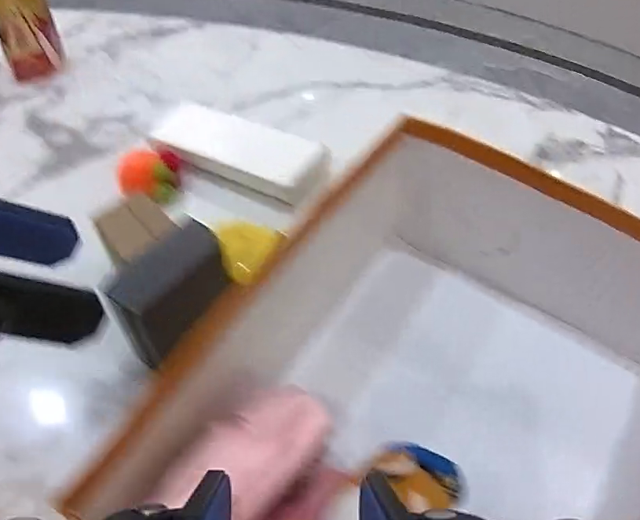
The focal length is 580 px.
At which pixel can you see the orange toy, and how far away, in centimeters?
(143, 171), 45.3 centimeters

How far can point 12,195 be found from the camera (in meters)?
0.50

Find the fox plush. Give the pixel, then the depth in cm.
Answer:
(418, 470), 25.7 cm

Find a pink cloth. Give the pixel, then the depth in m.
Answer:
[268,446], 0.254 m

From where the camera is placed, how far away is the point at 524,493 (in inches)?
12.03

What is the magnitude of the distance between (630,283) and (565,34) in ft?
4.84

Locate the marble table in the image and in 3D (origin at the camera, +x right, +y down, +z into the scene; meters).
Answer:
[373,95], at (0.053, -0.165, 0.568)

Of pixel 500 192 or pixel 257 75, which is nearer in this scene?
pixel 500 192

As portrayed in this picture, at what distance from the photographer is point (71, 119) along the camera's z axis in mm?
577

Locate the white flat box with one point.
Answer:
(245, 151)

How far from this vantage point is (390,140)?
0.35 metres

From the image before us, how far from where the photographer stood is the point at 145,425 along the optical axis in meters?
0.23

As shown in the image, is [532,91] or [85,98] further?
[532,91]

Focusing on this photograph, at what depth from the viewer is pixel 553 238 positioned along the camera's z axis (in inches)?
13.55

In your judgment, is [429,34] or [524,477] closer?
[524,477]

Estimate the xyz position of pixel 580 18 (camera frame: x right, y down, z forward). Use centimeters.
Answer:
(74.5, -72.6, 147.8)

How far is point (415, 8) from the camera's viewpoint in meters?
1.62

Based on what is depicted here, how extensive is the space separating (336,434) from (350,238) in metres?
0.12

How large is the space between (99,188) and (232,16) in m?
1.33

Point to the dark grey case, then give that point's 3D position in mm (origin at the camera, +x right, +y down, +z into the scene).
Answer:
[166, 289], at (-88, 16, 329)

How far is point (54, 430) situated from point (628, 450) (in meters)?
0.37

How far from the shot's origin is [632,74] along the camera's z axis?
1.39 meters

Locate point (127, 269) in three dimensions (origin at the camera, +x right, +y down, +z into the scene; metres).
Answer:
(-0.115, 0.003, 0.338)
